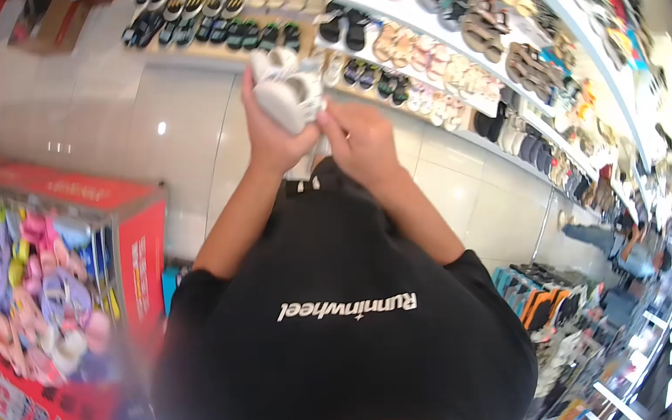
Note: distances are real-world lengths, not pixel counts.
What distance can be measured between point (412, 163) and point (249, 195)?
59.67 inches

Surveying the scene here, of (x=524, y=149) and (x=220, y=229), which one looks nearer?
(x=220, y=229)

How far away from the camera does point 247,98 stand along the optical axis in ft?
1.03

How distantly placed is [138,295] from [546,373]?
3.03 metres

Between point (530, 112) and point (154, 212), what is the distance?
194.1cm

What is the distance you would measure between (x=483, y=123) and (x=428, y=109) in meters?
0.35

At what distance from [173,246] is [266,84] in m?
1.58

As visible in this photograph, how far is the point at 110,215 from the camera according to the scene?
0.65 m

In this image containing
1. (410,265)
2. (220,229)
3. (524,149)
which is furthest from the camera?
(524,149)

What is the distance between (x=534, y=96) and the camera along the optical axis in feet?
2.52

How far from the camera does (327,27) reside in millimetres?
904

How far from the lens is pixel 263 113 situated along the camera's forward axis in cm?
32.0

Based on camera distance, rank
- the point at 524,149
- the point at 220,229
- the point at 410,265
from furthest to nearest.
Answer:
the point at 524,149, the point at 220,229, the point at 410,265

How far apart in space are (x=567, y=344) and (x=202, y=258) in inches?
110.25

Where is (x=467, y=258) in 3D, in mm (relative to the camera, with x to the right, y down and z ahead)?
(221, 80, 407)

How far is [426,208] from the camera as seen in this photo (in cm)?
37.2

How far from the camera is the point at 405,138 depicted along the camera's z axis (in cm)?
160.1

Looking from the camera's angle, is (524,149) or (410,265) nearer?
(410,265)

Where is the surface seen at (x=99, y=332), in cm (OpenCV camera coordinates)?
(-83.8, 43.7, 59.3)

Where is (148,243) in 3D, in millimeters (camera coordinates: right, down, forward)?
(-861, 153, 1008)

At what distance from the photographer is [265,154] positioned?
0.35m

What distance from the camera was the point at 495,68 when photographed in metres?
0.70
